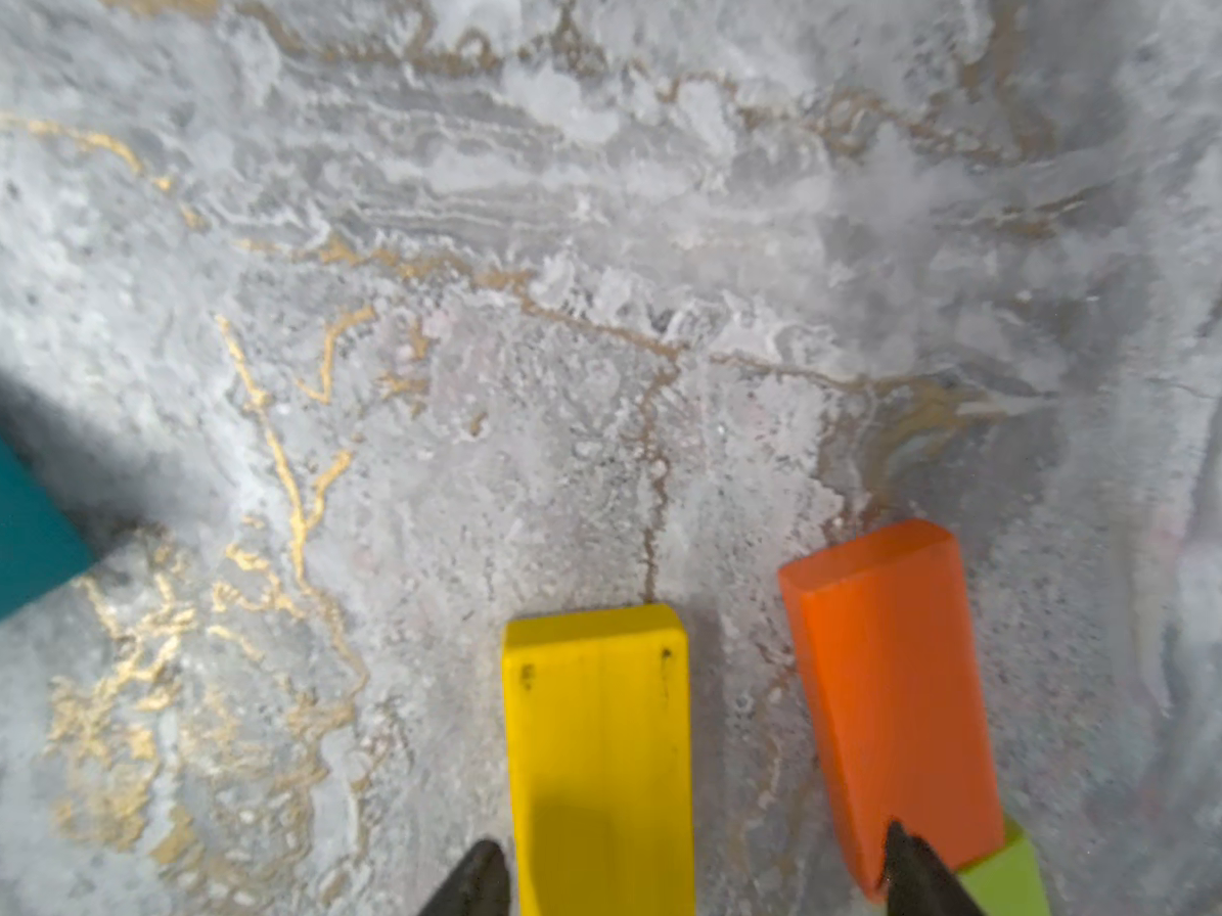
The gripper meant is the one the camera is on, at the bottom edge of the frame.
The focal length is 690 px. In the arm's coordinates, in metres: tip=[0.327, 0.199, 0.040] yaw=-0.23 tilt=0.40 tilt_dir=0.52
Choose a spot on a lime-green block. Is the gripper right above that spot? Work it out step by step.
Lime-green block: pixel (1002, 879)
Going straight down, the gripper lands at: (672, 794)
Offset right in the picture ≈ 0.063 m
Offset up in the picture ≈ -0.025 m
Picture right, in the arm's axes = (cos(yaw), sin(yaw)) = (cos(-0.23), sin(-0.23)) = (0.974, -0.228)
Picture up, in the arm's axes = (-sin(yaw), cos(yaw)) = (0.228, 0.974)
Move = offset right × picture right + offset up × picture up = 0.063 × (0.974, -0.228) + (-0.025) × (0.228, 0.974) = (0.056, -0.039) m
Goal = tip + move = (0.327, 0.199) + (0.056, -0.039) = (0.383, 0.160) m
Length of the move = √(0.056² + (-0.039)²) = 0.068 m
Lined up (within 0.02 m)? 0.068 ≥ 0.02, so no
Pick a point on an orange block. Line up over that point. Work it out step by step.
Orange block: pixel (879, 615)
Going straight down, the gripper lands at: (672, 794)
Offset right in the picture ≈ 0.035 m
Offset up in the picture ≈ 0.027 m
Picture right, in the arm's axes = (cos(yaw), sin(yaw)) = (cos(-0.23), sin(-0.23)) = (0.974, -0.228)
Picture up, in the arm's axes = (-sin(yaw), cos(yaw)) = (0.228, 0.974)
Move = offset right × picture right + offset up × picture up = 0.035 × (0.974, -0.228) + 0.027 × (0.228, 0.974) = (0.040, 0.018) m
Goal = tip + move = (0.327, 0.199) + (0.040, 0.018) = (0.367, 0.217) m
Length of the move = √(0.040² + 0.018²) = 0.044 m
Lined up before moving (within 0.02 m)? 0.044 ≥ 0.02, so no
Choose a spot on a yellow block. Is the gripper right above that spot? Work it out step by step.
Yellow block: pixel (593, 671)
Going straight down, the gripper lands at: (672, 794)
Offset right in the picture ≈ -0.012 m
Offset up in the picture ≈ 0.022 m
Picture right, in the arm's axes = (cos(yaw), sin(yaw)) = (cos(-0.23), sin(-0.23)) = (0.974, -0.228)
Picture up, in the arm's axes = (-sin(yaw), cos(yaw)) = (0.228, 0.974)
Move = offset right × picture right + offset up × picture up = -0.012 × (0.974, -0.228) + 0.022 × (0.228, 0.974) = (-0.007, 0.024) m
Goal = tip + move = (0.327, 0.199) + (-0.007, 0.024) = (0.320, 0.223) m
Length of the move = √((-0.007)² + 0.024²) = 0.025 m
Lined up (within 0.02 m)? 0.025 ≥ 0.02, so no
